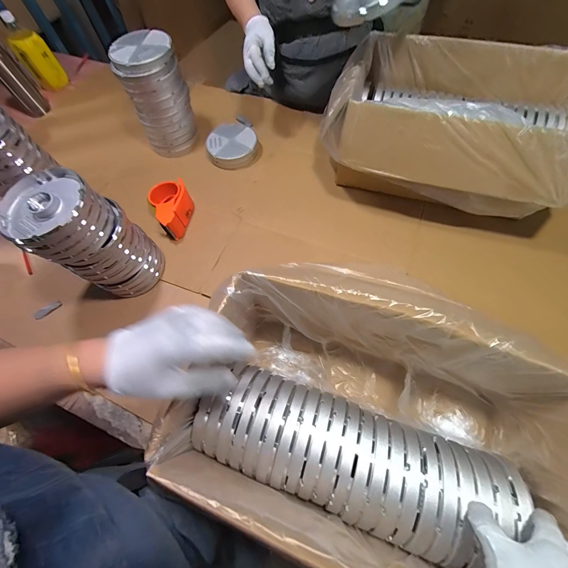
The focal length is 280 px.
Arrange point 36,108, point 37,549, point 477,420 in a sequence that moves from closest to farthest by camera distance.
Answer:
point 37,549 < point 477,420 < point 36,108

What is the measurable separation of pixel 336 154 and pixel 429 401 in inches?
19.50

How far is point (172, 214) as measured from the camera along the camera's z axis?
0.598 metres

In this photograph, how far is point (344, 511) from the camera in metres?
0.345

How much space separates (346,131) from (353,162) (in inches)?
2.30

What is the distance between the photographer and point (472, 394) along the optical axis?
1.498ft

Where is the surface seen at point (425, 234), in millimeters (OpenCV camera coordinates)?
(320, -112, 634)

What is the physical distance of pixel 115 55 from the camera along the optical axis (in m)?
0.562

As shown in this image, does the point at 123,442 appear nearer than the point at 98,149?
Yes

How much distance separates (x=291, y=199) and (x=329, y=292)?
1.278ft

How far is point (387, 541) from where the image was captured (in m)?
0.353

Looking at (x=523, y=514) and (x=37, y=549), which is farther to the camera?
(x=523, y=514)

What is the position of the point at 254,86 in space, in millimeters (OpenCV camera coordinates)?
(-92, -607, 862)

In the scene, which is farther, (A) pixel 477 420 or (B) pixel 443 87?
(B) pixel 443 87

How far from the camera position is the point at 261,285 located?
0.392 metres

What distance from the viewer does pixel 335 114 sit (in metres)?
0.558

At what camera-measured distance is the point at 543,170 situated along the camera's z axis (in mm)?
474

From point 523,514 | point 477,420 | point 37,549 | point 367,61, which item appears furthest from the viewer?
point 367,61

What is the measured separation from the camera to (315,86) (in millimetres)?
787

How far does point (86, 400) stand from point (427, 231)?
78.4cm

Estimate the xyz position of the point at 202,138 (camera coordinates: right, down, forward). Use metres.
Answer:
(-0.222, -0.396, 0.760)

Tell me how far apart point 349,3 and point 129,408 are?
84.8cm

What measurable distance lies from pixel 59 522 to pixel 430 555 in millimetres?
382
